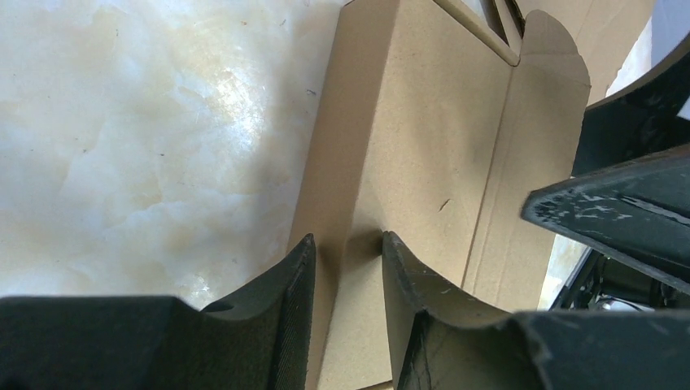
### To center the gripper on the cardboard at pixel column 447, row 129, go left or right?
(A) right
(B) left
(A)

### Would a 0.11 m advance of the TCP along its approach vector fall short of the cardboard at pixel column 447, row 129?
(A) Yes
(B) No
(B)

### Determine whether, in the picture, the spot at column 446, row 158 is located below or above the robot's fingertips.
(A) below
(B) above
(B)

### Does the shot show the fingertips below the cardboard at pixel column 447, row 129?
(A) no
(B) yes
(B)

